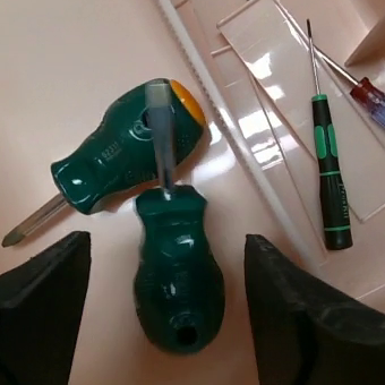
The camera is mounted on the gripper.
Centering the tool tip on the dark-handled seen at (326, 172) calls for a sideways translation of 9.7 centimeters to the right.
The approach depth from the fingertips to the dark-handled seen at (326, 172) is about 10.9 centimeters.
